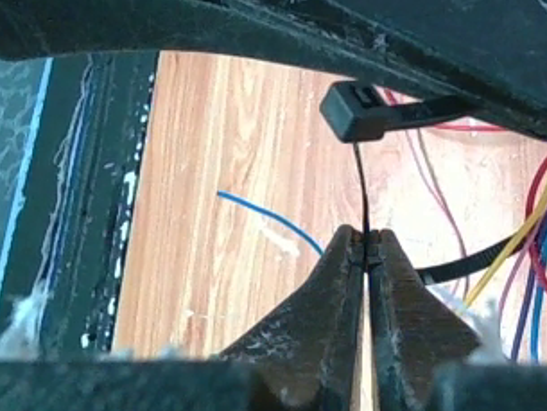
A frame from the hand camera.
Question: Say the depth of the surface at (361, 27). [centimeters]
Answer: 10.9 centimeters

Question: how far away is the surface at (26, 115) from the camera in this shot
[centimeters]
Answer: 53.1 centimeters

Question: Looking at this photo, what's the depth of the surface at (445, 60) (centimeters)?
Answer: 10.4 centimeters

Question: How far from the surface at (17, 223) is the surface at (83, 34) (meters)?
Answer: 0.377 meters

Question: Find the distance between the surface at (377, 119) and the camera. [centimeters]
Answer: 11.4 centimeters

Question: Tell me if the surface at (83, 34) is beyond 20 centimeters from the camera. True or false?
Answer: False

